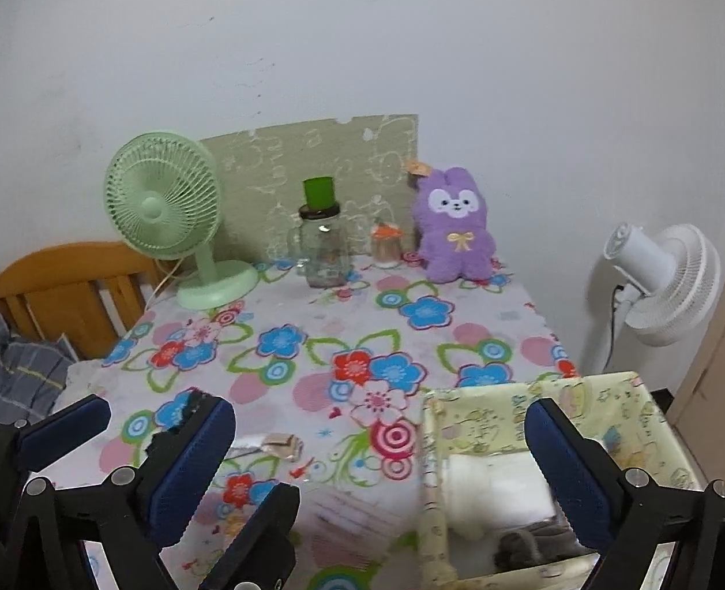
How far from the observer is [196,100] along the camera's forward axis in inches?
22.76

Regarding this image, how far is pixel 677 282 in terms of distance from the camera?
0.498 m

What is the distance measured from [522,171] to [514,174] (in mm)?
21

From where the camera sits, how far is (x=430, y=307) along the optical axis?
1.759 feet

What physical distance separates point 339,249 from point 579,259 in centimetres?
57.1

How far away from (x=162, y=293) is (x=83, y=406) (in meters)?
0.624

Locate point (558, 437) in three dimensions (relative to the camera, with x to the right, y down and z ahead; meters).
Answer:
(0.055, 0.040, 0.083)

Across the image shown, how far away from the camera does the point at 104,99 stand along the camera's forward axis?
1.800ft

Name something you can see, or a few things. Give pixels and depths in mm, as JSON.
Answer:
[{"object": "purple plush rabbit", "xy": [457, 225], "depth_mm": 581}, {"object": "pale yellow cartoon-print fabric basket", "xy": [503, 413], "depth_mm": 256}, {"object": "flowered tablecloth", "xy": [325, 332], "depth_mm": 506}]

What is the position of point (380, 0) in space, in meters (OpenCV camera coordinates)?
(0.026, -0.541, 0.487)

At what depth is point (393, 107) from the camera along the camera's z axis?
23.49 inches

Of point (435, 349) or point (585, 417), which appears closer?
point (585, 417)

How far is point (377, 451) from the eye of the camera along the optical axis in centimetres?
32.3

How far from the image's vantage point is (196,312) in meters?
0.585

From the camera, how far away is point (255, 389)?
410 mm

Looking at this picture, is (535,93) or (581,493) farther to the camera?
(535,93)

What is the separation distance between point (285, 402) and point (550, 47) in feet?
2.554

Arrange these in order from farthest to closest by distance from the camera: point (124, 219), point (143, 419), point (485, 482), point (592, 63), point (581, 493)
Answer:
point (592, 63)
point (124, 219)
point (143, 419)
point (485, 482)
point (581, 493)
